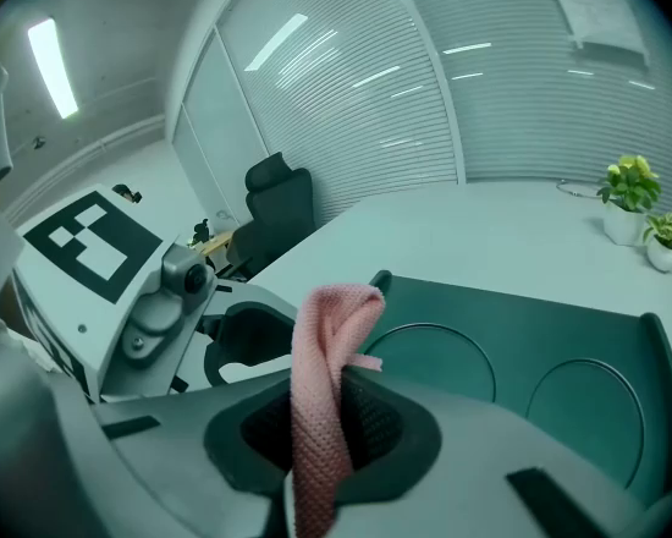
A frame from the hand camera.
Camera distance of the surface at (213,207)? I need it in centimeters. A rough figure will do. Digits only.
212
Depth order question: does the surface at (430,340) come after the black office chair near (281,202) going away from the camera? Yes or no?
No.
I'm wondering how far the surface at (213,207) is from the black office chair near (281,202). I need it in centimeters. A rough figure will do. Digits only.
175
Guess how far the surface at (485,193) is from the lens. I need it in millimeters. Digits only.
449
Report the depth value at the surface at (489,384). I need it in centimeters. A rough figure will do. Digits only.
7
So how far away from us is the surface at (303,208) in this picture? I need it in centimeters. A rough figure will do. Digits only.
103
